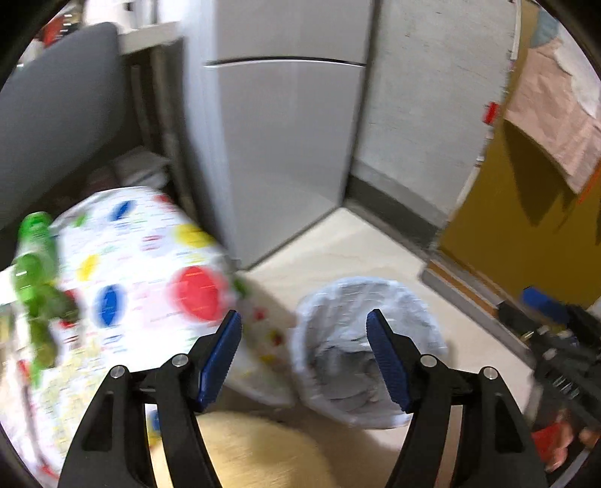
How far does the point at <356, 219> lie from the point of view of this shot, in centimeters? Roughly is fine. 94
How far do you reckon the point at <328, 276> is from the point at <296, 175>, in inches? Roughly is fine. 13
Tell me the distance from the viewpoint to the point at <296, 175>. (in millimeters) 633
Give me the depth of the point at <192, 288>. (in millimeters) 161
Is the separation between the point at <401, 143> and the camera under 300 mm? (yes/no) No.
